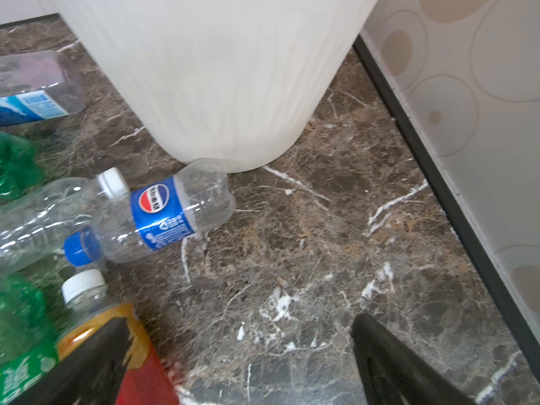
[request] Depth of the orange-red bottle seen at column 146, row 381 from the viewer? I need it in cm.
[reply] 17.4 cm.
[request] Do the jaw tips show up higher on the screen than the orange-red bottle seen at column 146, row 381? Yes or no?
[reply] Yes.
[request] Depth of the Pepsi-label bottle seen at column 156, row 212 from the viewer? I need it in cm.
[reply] 19.8 cm.
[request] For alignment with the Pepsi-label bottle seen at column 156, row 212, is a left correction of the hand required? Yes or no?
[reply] Yes.
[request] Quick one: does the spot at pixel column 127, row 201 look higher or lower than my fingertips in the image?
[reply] Higher.
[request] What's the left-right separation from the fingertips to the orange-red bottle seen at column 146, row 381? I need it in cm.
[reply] Left: 7.0 cm.
